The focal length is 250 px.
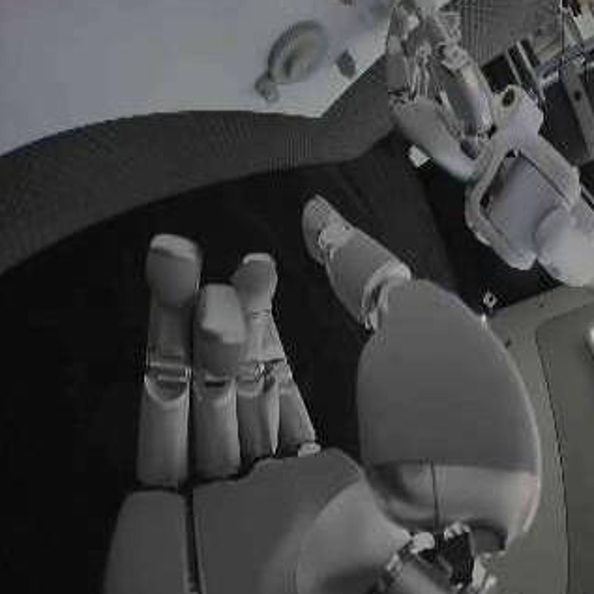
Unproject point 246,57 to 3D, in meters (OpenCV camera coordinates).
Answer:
(-0.046, -0.163, 0.177)

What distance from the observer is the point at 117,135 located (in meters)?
0.164

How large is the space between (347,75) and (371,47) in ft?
0.183

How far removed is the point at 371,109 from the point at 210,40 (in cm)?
40.4

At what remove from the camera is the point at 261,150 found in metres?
0.369

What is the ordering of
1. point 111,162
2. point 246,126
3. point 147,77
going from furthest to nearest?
1. point 246,126
2. point 111,162
3. point 147,77

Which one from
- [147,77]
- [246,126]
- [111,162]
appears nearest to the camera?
[147,77]

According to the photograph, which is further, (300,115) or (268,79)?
(300,115)

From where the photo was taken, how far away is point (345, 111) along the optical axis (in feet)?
1.314

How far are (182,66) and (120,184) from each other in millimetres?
126

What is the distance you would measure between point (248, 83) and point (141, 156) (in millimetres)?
117

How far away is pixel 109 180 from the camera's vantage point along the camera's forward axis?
0.655 feet

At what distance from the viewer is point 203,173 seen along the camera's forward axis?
31.8cm

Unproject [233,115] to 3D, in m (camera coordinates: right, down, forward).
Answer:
(-0.072, -0.160, 0.248)

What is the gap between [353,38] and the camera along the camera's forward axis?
0.709ft

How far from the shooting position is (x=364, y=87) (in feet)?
1.131

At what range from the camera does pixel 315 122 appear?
0.383m

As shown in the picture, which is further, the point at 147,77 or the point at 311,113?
the point at 311,113

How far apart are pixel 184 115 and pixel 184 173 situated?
0.309ft

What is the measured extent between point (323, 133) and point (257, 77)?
0.263 metres

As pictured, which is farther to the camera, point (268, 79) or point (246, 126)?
point (246, 126)

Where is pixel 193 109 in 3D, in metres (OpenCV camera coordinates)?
(-0.097, -0.138, 0.199)

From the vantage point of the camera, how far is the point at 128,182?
22.4 centimetres
